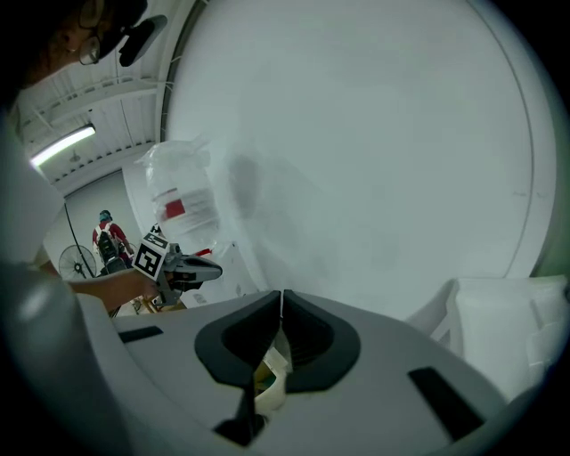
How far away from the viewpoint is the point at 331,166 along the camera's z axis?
29.6 centimetres

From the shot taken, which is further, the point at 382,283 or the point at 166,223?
the point at 166,223

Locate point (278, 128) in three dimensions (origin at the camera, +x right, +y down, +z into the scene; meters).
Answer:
(-0.021, -0.286, 0.345)

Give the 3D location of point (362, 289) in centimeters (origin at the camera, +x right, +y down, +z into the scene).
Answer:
(24.2, 20.1, 36.8)

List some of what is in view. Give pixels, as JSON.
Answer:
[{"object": "cream bin", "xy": [272, 375]}]

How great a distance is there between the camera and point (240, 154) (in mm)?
512

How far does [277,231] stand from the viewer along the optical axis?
54.3 centimetres

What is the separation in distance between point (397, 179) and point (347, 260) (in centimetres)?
25.2

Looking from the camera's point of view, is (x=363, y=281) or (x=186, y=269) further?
(x=363, y=281)

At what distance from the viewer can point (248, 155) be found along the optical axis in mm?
477

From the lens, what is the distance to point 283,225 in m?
0.503

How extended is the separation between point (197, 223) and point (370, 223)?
1.903 ft

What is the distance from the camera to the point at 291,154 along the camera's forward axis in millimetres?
355

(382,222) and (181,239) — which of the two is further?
(181,239)

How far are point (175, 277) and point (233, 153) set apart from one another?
0.533 metres

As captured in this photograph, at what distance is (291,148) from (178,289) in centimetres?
45.6

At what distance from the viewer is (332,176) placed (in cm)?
30.5

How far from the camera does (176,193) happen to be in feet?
1.348
